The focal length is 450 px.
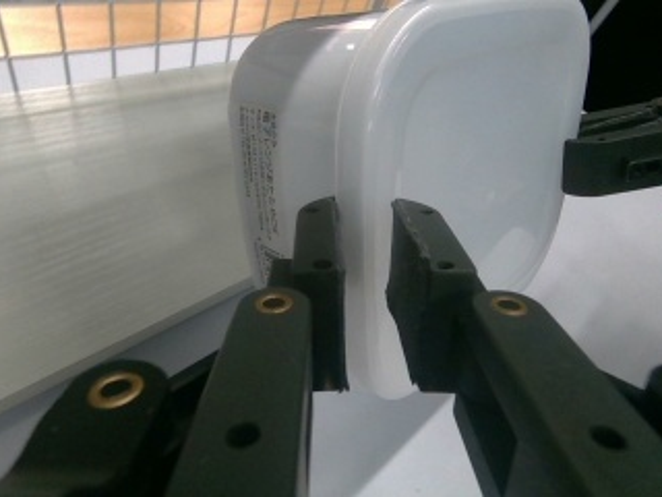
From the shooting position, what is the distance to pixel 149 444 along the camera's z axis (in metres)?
0.06

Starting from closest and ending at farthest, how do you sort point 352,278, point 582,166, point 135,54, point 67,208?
point 352,278
point 582,166
point 67,208
point 135,54

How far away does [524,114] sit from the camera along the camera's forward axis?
170 millimetres

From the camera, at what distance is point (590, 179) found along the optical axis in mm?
177

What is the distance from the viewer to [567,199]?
14.53 inches

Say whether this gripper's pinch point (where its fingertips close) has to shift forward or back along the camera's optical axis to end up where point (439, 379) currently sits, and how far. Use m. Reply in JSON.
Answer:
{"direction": "back", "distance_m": 0.025}

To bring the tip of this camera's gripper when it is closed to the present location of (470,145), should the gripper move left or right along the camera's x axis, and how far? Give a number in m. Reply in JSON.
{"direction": "right", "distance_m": 0.039}

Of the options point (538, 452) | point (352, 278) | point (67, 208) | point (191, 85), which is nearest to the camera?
point (538, 452)

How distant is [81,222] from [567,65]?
0.21m

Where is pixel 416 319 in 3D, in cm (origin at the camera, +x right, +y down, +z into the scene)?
(1.6, 1.3, 8.4)

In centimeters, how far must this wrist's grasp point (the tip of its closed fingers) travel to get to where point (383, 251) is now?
0.5

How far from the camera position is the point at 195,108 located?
0.898 feet

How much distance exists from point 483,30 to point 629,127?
0.10 meters

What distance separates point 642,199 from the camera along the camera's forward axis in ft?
1.35

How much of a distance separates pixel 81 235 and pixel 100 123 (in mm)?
78

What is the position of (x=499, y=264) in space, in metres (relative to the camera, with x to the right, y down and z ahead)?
(0.075, 0.007, 0.198)

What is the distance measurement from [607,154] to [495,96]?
0.175 ft

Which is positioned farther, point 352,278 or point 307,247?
point 352,278

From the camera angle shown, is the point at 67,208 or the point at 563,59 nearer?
the point at 563,59

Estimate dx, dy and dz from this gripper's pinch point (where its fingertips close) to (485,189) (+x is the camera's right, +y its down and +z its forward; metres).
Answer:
(0.049, -0.025, 0.063)

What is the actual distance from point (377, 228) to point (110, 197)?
0.508 feet

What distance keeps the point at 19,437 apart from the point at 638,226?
1.442ft

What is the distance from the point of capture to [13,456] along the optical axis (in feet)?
0.50

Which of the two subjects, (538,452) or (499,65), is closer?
(538,452)

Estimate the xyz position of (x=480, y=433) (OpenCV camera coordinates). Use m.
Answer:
(0.025, 0.030, 0.073)

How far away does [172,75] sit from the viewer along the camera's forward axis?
0.29 m

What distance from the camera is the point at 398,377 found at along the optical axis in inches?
5.57
